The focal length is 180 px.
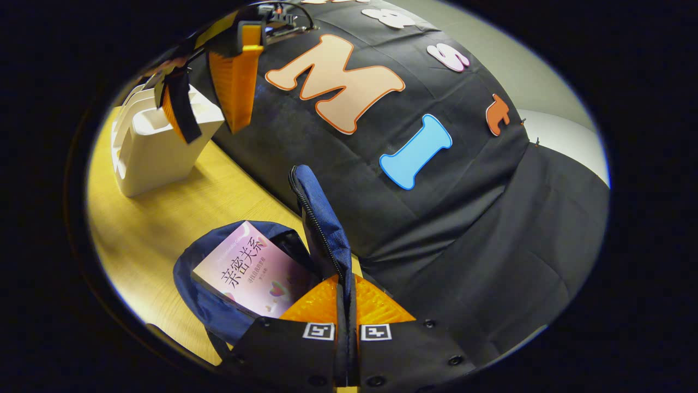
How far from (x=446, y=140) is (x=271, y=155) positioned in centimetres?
62.6

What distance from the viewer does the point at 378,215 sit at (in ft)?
2.08

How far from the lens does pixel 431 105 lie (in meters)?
0.47

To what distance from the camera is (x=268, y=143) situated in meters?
0.52

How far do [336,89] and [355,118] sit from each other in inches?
5.01

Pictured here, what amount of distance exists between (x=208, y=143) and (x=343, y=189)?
571mm

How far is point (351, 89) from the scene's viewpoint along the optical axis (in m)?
0.44

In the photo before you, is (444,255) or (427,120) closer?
(427,120)

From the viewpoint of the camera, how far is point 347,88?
43.7 cm

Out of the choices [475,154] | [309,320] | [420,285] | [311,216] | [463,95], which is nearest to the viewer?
[309,320]

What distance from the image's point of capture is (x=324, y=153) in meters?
0.54

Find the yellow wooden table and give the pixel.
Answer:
(158, 229)

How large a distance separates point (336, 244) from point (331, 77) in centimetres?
55.3

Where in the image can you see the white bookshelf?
[150, 147]

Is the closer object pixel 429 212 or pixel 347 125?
pixel 347 125

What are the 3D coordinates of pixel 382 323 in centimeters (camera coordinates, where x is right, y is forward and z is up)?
(1.6, 6.4, -6.8)

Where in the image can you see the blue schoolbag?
(210, 305)

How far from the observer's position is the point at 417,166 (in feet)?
1.87

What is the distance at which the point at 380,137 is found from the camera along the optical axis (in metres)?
0.52

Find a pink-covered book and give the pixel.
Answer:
[253,271]

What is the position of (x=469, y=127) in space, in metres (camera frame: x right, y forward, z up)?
(0.476, 0.516, 0.329)

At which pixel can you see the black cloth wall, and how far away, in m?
[480,219], 0.680 m
